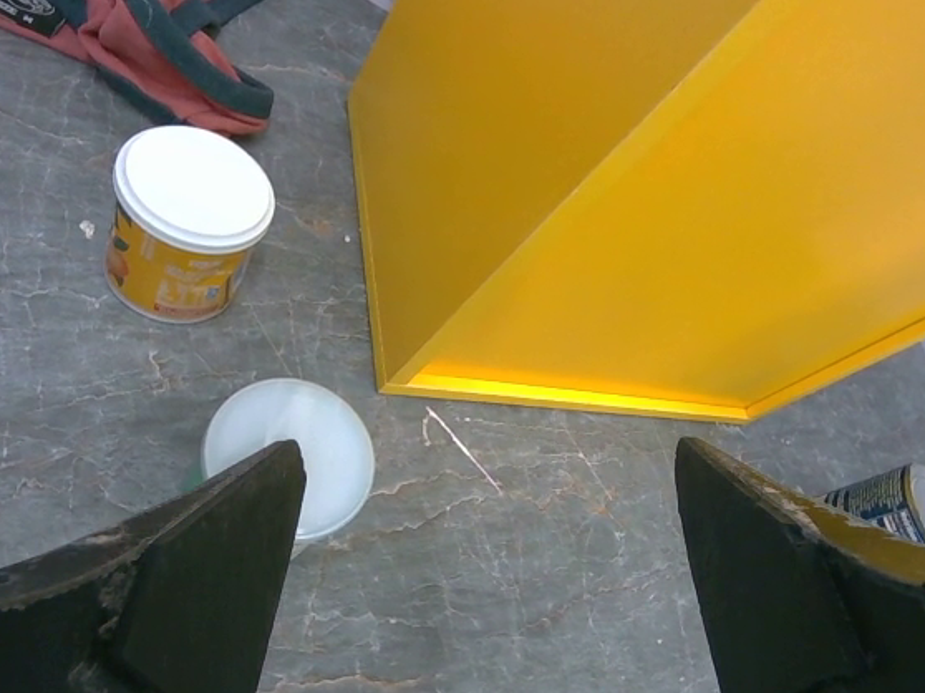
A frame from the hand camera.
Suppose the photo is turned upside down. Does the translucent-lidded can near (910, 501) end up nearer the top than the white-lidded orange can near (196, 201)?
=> yes
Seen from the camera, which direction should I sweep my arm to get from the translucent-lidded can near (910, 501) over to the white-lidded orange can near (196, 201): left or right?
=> left
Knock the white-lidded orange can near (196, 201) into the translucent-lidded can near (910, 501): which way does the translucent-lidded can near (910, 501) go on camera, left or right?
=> right
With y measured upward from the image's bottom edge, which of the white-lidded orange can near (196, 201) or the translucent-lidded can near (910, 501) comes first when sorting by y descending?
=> the white-lidded orange can
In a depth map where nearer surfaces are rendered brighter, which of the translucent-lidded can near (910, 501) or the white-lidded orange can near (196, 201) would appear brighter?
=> the white-lidded orange can
